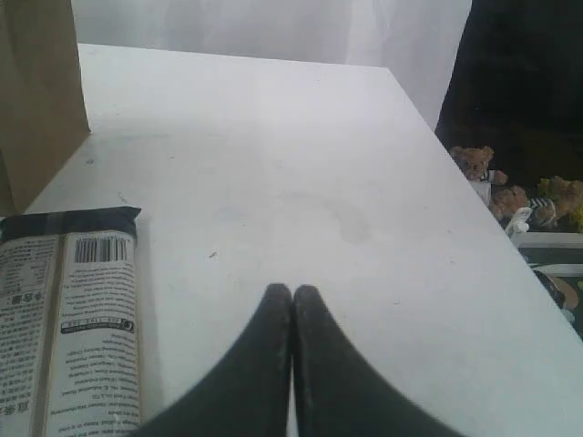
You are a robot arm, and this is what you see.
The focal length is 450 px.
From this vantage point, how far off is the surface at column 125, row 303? 27.4 centimeters
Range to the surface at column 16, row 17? 32.4 centimeters
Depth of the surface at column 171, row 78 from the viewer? 60.5 centimeters
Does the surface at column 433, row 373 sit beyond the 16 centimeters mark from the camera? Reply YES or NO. YES
